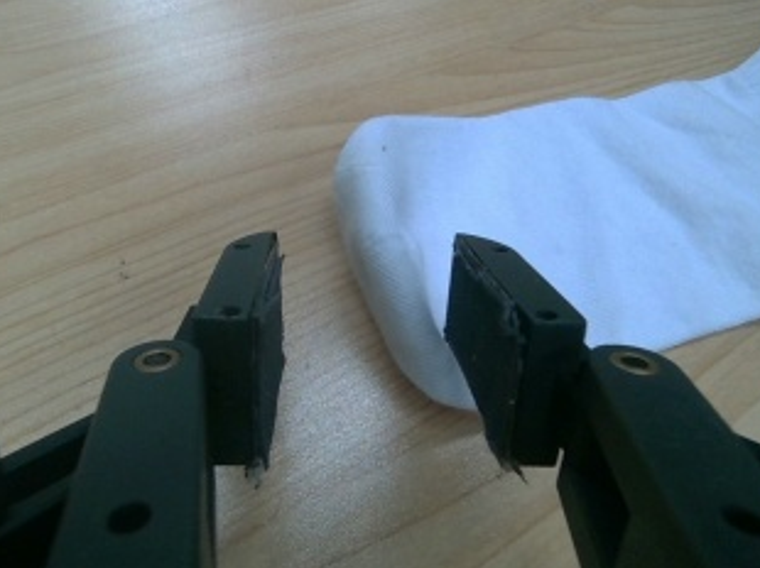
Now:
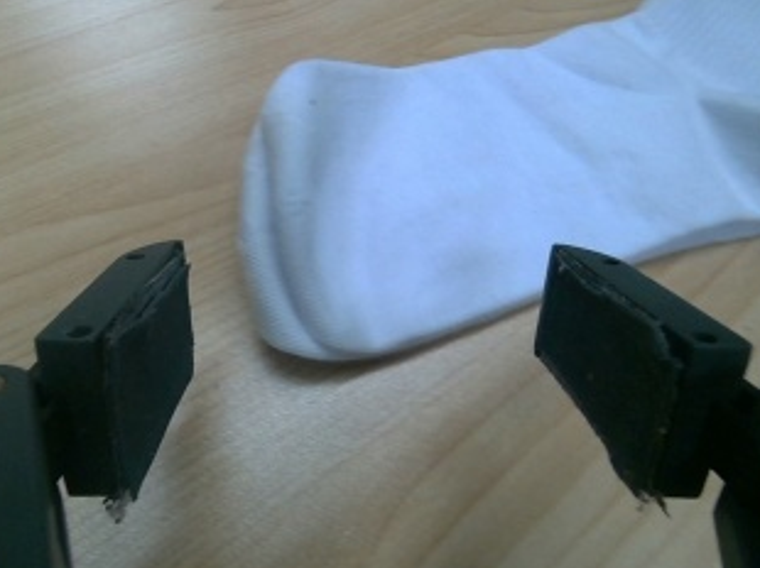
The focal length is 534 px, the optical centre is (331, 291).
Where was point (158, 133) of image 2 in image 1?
[369, 66]
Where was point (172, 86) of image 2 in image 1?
[377, 30]
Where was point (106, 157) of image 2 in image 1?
[327, 82]
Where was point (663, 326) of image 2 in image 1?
on the gripper
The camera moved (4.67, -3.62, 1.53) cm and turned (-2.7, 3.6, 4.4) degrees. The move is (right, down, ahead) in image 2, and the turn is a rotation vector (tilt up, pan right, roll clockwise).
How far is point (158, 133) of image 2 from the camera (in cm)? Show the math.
In image 1: (369, 66)
Lens distortion: small
Corrected for the turn = (369, 66) rotated by (2.7, -3.6, -4.4) degrees = (317, 35)
Shift in x = 317 - 158 = 159 px
Pixels from centre = 317 - 331 = -14 px
Depth = (focal length · move right - pixels from centre · move ahead) / shift = (534 · 4.67 - (-14) · 1.53) / 159 = (2493.78 - (-21.42)) / 159 = 2515.2 / 159 = 15.8 cm
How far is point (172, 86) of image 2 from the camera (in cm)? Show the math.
In image 1: (377, 30)
Lens distortion: small
Corrected for the turn = (377, 30) rotated by (2.7, -3.6, -4.4) degrees = (323, -3)
Shift in x = 323 - 172 = 151 px
Pixels from centre = 323 - 331 = -8 px
Depth = (focal length · move right - pixels from centre · move ahead) / shift = (534 · 4.67 - (-8) · 1.53) / 151 = (2493.78 - (-12.24)) / 151 = 2506.02 / 151 = 16.6 cm
